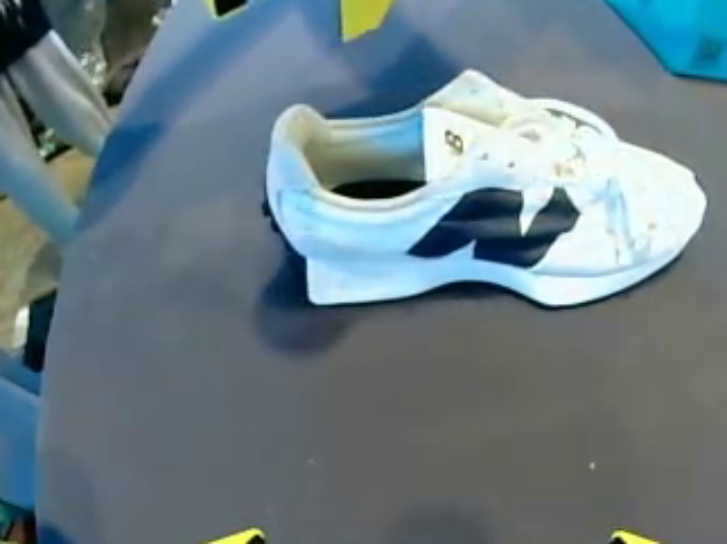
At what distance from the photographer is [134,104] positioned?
522mm

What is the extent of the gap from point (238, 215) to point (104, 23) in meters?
2.345

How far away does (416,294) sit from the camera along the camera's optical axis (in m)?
0.312

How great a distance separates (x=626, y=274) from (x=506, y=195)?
0.107 meters

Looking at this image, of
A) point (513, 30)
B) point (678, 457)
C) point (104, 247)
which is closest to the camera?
point (678, 457)

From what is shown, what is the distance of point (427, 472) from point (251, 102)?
0.394 m

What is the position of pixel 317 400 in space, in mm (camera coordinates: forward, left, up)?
(284, 29, -78)

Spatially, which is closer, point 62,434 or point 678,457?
point 678,457

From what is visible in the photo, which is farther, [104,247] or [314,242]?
[104,247]

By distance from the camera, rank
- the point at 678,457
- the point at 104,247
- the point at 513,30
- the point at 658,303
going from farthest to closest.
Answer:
the point at 513,30 > the point at 104,247 > the point at 658,303 > the point at 678,457

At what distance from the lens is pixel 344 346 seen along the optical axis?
0.300 metres

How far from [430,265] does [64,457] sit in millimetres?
302

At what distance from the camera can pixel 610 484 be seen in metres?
0.226

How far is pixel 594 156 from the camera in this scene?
0.240 meters

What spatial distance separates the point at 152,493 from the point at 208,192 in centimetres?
24.8

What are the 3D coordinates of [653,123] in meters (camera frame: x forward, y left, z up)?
(0.380, -0.266, 0.157)

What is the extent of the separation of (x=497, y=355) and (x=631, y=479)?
0.371 ft

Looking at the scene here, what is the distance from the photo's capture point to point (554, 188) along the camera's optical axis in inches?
9.61

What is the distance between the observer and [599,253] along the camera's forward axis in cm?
26.4

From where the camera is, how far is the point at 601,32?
477 millimetres

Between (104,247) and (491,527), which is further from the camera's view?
(104,247)

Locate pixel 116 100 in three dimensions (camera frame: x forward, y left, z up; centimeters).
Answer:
(193.4, 117.4, 85.2)

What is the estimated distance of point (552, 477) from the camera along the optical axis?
23.5 cm
